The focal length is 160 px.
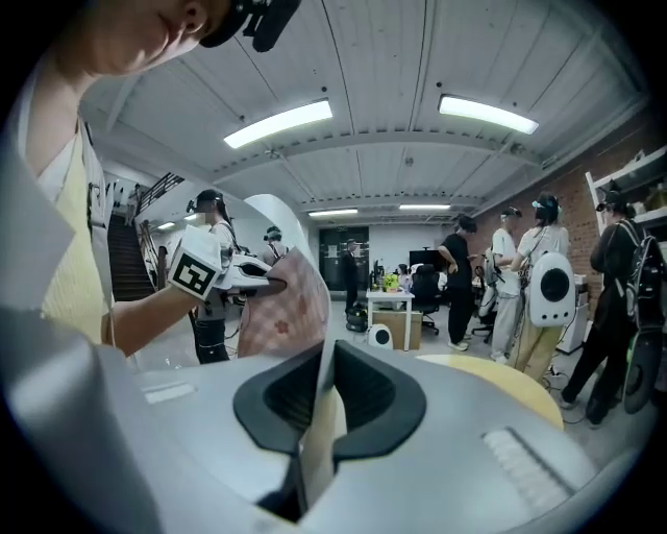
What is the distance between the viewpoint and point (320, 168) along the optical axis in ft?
8.207

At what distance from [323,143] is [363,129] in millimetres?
552

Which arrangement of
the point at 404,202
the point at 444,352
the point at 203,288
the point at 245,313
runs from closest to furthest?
the point at 203,288
the point at 245,313
the point at 444,352
the point at 404,202

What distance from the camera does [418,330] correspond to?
6.018 feet

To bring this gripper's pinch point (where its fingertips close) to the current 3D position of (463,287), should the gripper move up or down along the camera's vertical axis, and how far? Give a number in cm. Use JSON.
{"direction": "down", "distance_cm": 26.3}

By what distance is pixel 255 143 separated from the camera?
1.730 meters

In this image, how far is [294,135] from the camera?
169.4 cm

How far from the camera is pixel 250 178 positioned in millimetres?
2608

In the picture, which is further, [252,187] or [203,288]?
[252,187]

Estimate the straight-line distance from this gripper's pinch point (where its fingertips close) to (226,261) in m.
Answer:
0.220

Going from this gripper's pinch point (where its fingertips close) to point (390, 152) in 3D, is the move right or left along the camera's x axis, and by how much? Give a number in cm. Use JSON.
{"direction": "right", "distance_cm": 80.4}

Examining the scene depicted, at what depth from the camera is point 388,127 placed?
157.8cm

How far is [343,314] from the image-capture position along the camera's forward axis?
3.553 metres

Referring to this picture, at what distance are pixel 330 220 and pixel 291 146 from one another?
3.064 meters

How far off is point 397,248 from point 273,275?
4906 millimetres

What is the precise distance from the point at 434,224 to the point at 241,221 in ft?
18.486

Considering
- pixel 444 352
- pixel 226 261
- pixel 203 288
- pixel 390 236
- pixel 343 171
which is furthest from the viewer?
pixel 390 236

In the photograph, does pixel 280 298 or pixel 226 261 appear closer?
pixel 226 261

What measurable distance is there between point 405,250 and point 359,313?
3.044 m

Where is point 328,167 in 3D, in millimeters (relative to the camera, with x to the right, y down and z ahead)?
(-171, -1671, 2488)

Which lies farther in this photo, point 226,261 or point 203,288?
point 226,261

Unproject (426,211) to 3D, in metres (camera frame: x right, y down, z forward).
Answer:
(2.489, -1.455, 3.958)

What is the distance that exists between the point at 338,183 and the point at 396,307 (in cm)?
279.4

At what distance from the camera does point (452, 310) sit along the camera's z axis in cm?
179.1

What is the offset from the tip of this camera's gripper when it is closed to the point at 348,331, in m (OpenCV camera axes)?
(0.183, 1.144, 2.490)

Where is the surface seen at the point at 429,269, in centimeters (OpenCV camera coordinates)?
(165.1, 12.5, 259.1)

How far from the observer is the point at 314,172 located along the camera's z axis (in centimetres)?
262.4
